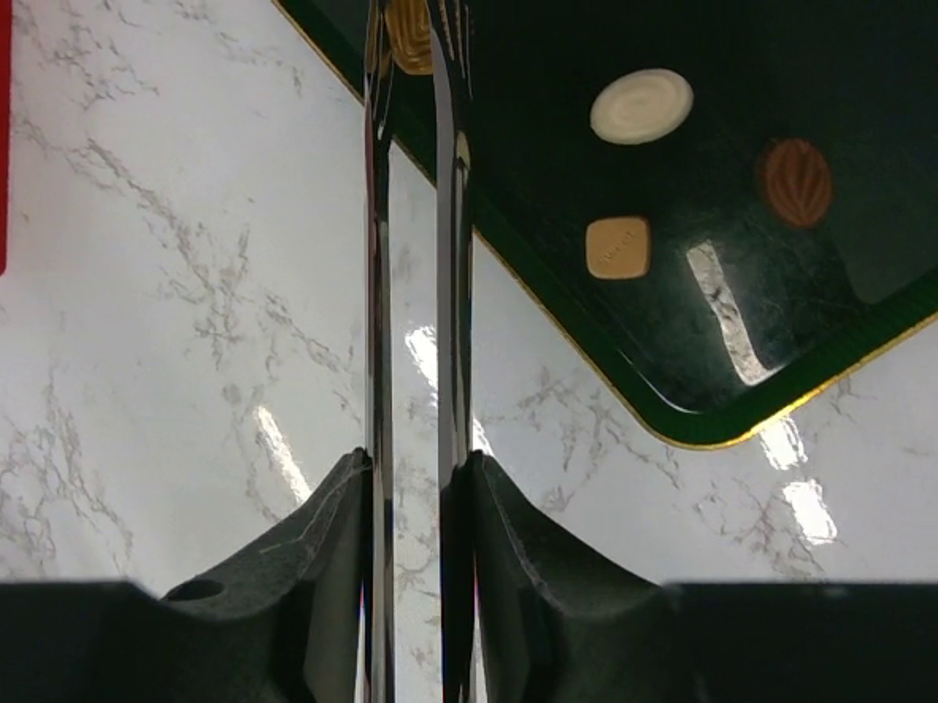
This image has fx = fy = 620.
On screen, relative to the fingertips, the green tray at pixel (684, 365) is higher.
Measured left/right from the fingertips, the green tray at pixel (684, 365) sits 11.7 cm to the right.
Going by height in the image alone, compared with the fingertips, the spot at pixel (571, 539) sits lower.
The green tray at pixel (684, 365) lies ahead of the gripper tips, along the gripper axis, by 10.3 cm.
